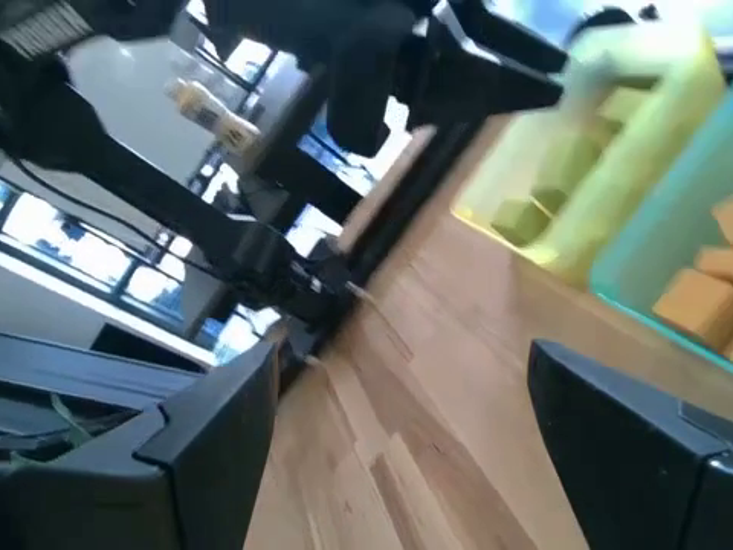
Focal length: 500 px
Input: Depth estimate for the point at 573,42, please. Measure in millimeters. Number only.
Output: 497
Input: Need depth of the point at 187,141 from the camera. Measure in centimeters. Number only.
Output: 301.3
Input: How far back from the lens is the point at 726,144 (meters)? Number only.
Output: 0.282
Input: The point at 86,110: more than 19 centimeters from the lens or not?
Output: Yes
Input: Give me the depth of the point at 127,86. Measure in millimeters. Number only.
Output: 2815
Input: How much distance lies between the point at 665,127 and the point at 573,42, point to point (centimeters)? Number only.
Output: 21.6
